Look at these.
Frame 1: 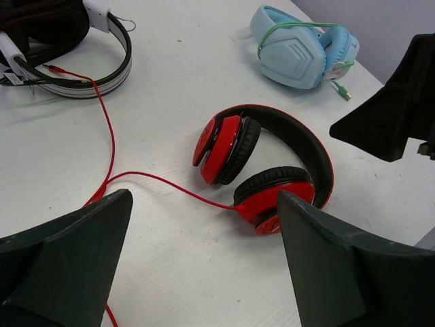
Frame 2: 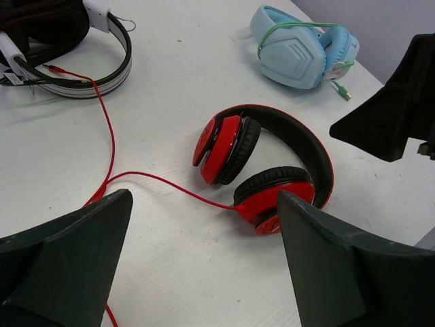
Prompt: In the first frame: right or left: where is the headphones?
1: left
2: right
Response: 2: right

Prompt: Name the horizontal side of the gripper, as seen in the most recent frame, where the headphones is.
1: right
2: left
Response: 1: right

